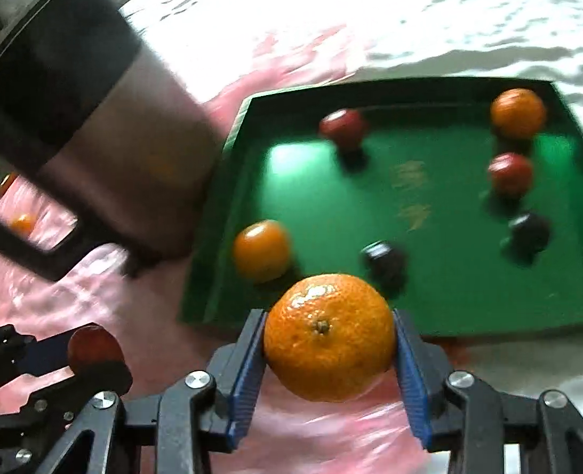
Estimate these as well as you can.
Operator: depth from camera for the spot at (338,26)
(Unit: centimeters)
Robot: 36.0
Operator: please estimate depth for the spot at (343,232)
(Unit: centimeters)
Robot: 23.0
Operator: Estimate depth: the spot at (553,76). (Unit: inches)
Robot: 9.0
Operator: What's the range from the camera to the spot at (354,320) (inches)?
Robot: 3.8
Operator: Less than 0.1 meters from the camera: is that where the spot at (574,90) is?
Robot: No
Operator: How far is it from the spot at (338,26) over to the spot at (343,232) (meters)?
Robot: 0.301
